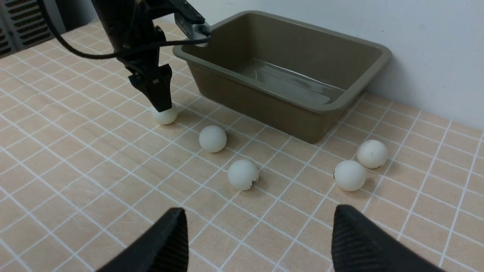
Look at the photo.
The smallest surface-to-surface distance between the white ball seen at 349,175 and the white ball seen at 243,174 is 9.7cm.
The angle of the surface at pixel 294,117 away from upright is 17 deg.
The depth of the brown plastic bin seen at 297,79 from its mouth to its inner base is 8.9cm.
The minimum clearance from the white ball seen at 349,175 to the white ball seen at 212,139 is 15.6cm.
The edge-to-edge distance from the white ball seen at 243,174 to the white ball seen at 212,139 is 5.4cm.
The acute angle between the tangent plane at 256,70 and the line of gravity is 89 deg.
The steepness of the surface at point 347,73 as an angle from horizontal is 84 deg.
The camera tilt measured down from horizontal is 41 deg.
